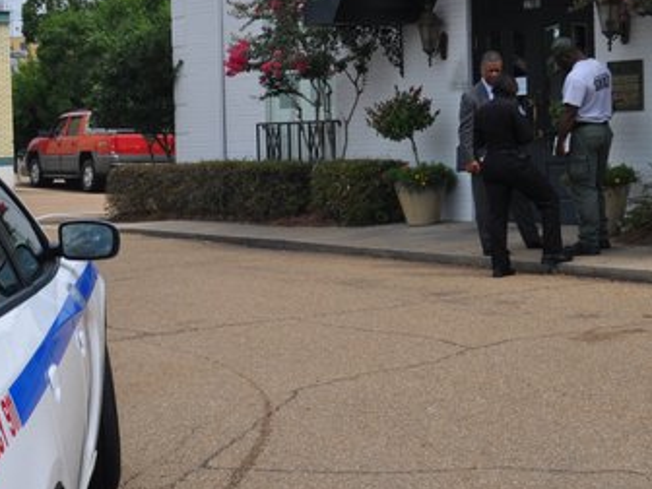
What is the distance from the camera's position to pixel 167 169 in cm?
1952

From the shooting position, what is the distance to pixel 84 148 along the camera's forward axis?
3100cm

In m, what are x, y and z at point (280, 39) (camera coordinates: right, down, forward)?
(-0.61, -2.72, 17.07)

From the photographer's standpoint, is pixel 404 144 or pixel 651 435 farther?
pixel 404 144

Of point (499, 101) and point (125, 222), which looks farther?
point (125, 222)

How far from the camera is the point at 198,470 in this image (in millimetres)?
5732

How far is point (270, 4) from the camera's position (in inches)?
679

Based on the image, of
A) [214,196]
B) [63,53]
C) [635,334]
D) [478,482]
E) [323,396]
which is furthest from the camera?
[63,53]

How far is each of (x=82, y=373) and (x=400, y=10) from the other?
12.8 metres

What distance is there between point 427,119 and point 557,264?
15.5ft

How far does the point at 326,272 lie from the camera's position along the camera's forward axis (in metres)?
12.6

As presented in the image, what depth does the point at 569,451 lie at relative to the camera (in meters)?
5.84

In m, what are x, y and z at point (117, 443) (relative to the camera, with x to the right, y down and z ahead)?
(-0.86, 0.82, 5.32)

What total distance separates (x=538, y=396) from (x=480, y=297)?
361 cm

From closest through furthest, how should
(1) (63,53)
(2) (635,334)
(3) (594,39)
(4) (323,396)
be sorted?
(4) (323,396) < (2) (635,334) < (3) (594,39) < (1) (63,53)

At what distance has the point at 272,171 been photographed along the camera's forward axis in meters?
17.5

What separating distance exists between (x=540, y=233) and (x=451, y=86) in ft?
11.5

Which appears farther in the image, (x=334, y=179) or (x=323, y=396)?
(x=334, y=179)

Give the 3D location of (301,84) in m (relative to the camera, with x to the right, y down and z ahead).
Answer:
(-0.35, -2.32, 18.62)

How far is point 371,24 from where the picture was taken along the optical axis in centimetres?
1650

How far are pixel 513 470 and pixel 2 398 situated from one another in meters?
3.21

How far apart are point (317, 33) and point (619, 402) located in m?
11.0

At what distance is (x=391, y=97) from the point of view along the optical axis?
17075 millimetres
